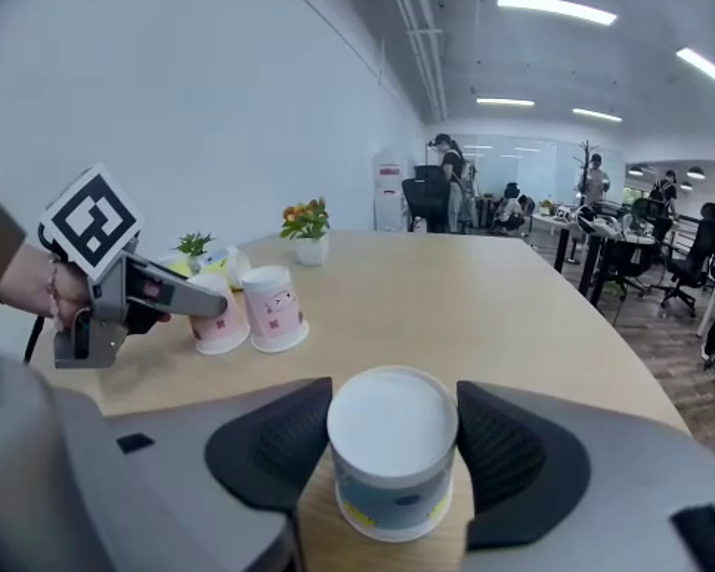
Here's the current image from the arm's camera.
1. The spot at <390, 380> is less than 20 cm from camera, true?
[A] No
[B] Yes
B
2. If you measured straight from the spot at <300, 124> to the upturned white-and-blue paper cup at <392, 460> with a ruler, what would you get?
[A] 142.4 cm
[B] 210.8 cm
A
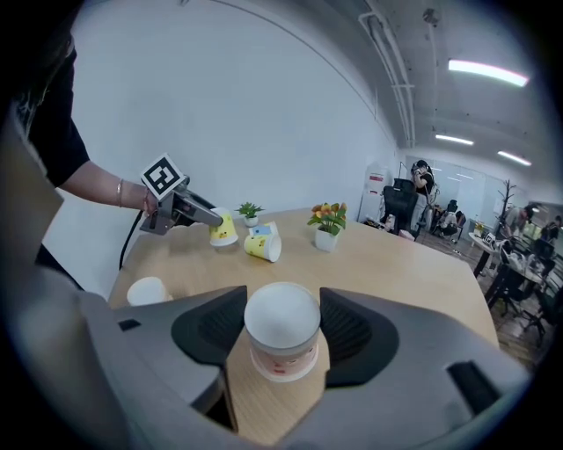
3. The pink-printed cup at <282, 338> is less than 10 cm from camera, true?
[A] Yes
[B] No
A
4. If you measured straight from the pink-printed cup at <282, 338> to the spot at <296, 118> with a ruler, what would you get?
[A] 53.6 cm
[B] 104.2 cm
B
